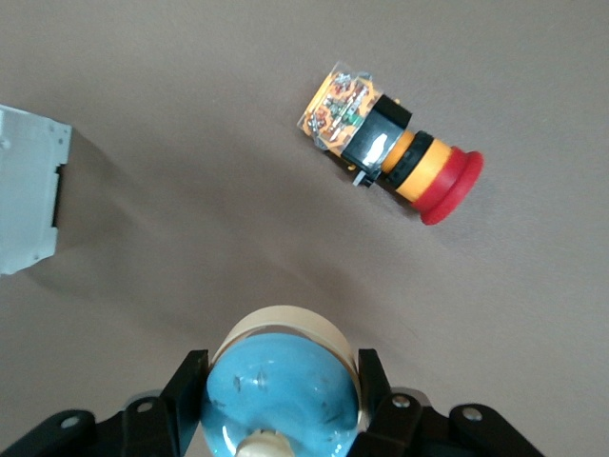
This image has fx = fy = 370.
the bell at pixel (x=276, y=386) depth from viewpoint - 12.2 cm
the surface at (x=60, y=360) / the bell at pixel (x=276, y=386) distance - 16.4 cm
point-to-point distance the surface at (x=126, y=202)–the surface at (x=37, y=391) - 13.0 cm
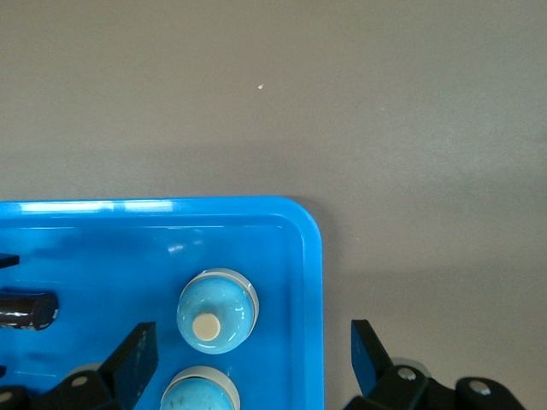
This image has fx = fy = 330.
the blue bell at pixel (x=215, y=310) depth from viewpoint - 23.7 cm
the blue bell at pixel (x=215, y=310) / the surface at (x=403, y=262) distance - 15.1 cm
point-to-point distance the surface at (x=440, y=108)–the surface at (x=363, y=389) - 21.8 cm
